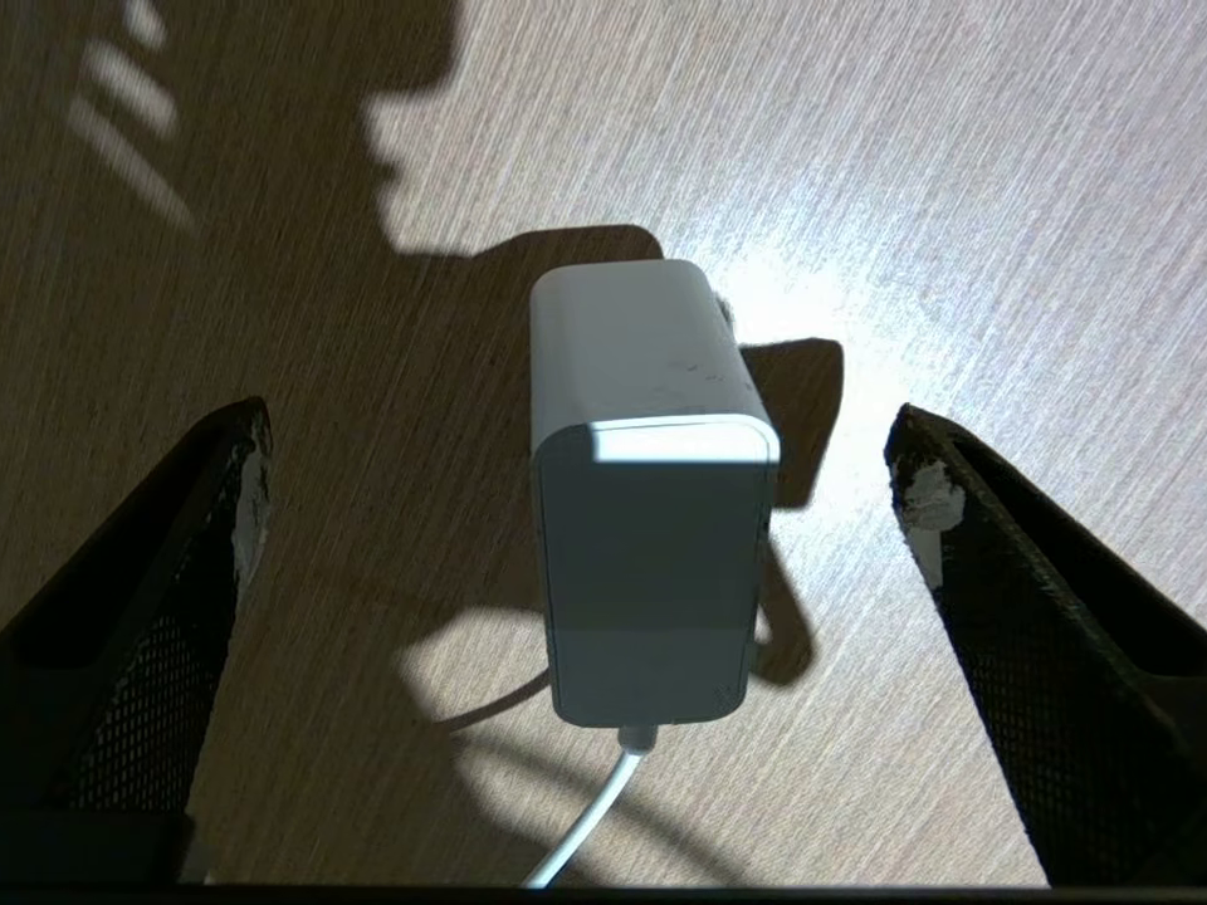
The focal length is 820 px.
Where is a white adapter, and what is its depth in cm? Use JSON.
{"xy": [654, 431], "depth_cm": 8.8}
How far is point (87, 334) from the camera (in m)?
0.146
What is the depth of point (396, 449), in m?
0.149
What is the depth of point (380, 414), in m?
0.147
